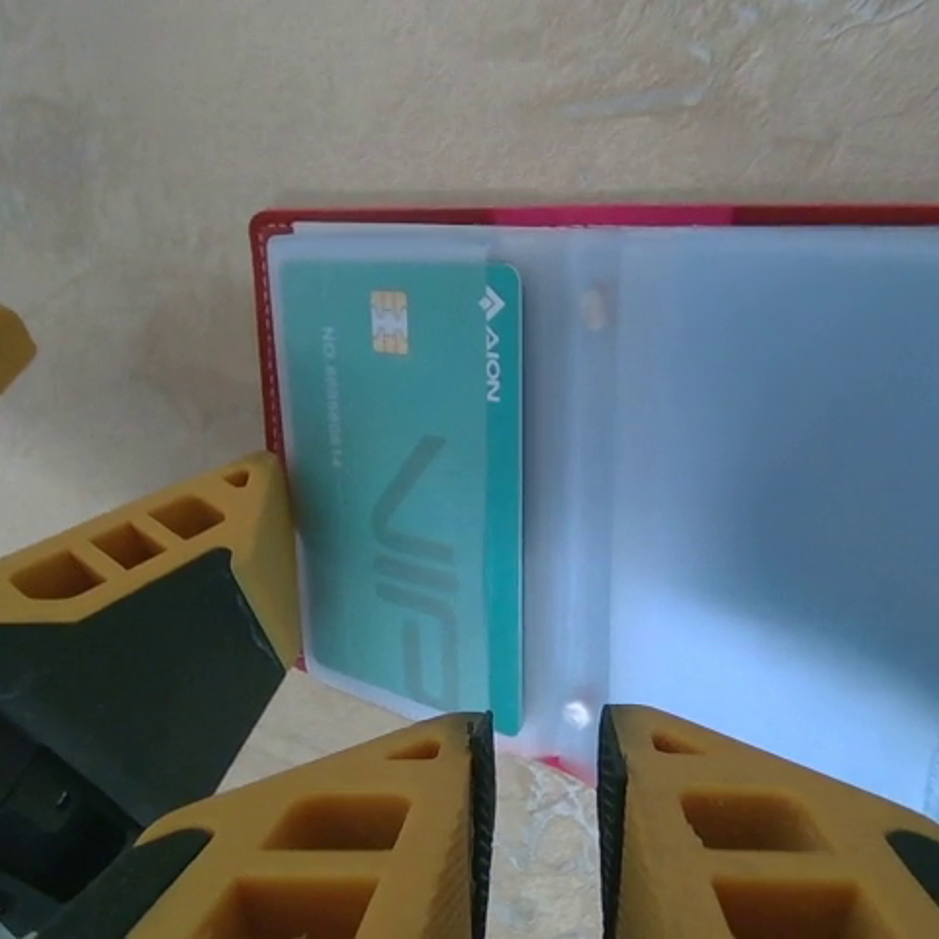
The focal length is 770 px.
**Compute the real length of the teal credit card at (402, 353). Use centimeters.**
8.5

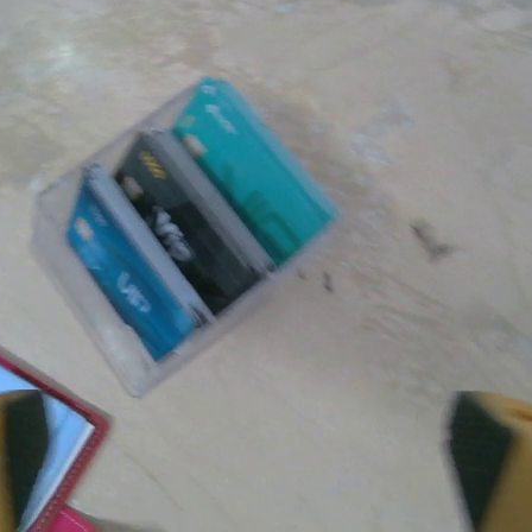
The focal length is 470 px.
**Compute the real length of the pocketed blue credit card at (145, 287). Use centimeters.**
8.7

